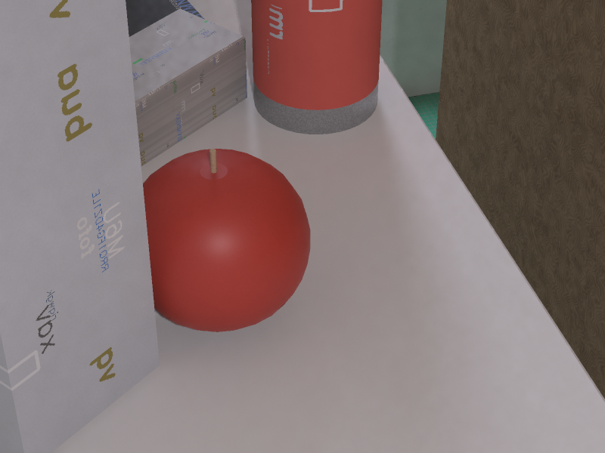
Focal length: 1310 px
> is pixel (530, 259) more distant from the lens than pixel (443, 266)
yes
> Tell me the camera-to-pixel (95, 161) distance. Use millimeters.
453
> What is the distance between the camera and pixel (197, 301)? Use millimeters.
517
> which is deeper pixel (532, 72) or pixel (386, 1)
pixel (386, 1)
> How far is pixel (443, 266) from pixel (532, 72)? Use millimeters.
592
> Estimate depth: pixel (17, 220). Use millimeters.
433
